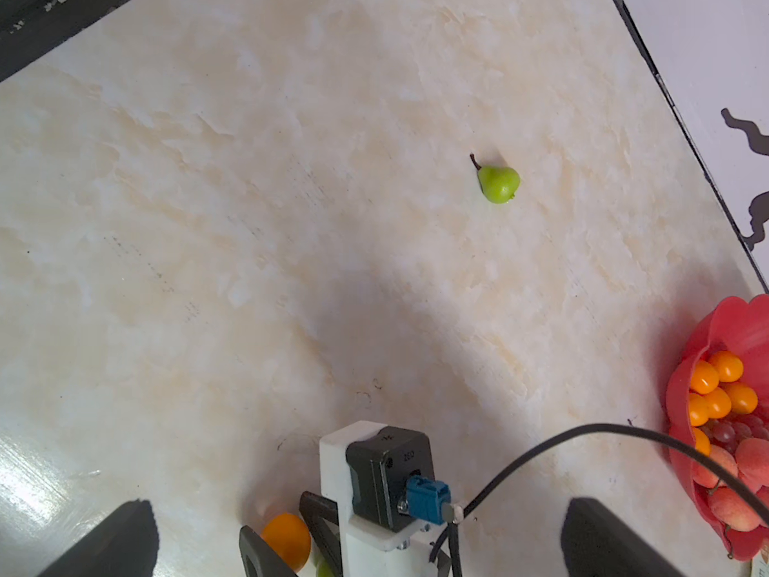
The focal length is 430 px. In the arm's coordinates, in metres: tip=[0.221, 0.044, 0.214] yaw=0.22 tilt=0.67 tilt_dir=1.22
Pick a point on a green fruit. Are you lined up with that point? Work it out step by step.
Green fruit: pixel (497, 179)
Going straight down, the gripper lands at: (225, 393)
Error right in the image ≈ 0.213 m
Error up in the image ≈ 0.152 m
Image right, in the arm's axes = (cos(yaw), sin(yaw)) = (cos(0.22), sin(0.22)) = (0.976, 0.218)
Image up, in the arm's axes = (-sin(yaw), cos(yaw)) = (-0.218, 0.976)
Move = error right × image right + error up × image up = 0.213 × (0.976, 0.218) + 0.152 × (-0.218, 0.976) = (0.175, 0.195) m
Target = tip + move = (0.221, 0.044) + (0.175, 0.195) = (0.396, 0.239) m
Distance to move = √(0.175² + 0.195²) = 0.262 m
Lined up (within 0.02 m)? 0.262 ≥ 0.02, so no
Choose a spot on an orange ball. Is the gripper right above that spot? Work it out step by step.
Orange ball: pixel (286, 534)
Going straight down, the gripper lands at: (225, 393)
Error right in the image ≈ 0.036 m
Error up in the image ≈ -0.081 m
Image right, in the arm's axes = (cos(yaw), sin(yaw)) = (cos(0.22), sin(0.22)) = (0.976, 0.218)
Image up, in the arm's axes = (-sin(yaw), cos(yaw)) = (-0.218, 0.976)
Move = error right × image right + error up × image up = 0.036 × (0.976, 0.218) + (-0.081) × (-0.218, 0.976) = (0.053, -0.071) m
Target = tip + move = (0.221, 0.044) + (0.053, -0.071) = (0.274, -0.027) m
Distance to move = √(0.053² + (-0.071)²) = 0.089 m
Lined up (within 0.02 m)? 0.089 ≥ 0.02, so no
